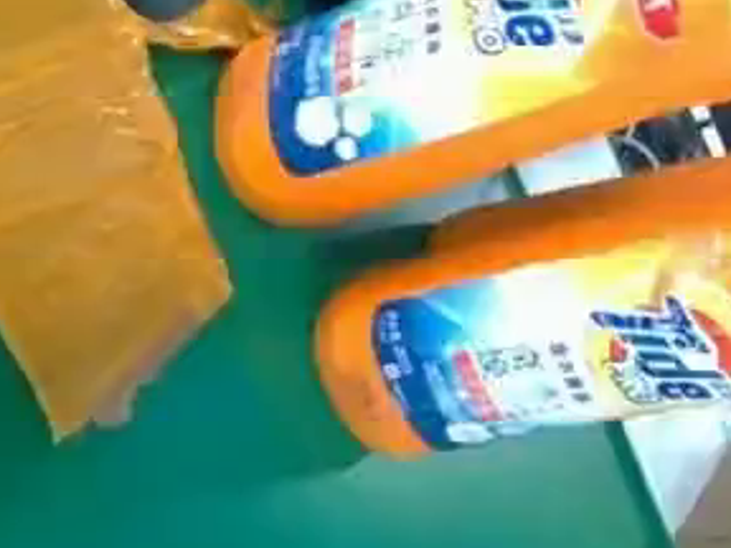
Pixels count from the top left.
Could you tell me how far apart the spot at pixel 524,221 and the spot at pixel 531,227 really are? I need it in cm. Leave out the unit. Answer: 0.6
Could you work out the distance between the spot at pixel 341,305 and the spot at pixel 615,77? I need it in cm. Leave out the unit. Answer: 15.9
Farther one, the spot at pixel 341,305 or the spot at pixel 615,77? Answer: spot at pixel 341,305
How far do you reckon the spot at pixel 374,260 is from the spot at pixel 651,196? I need it in cm. Leave out the unit. Answer: 14.1
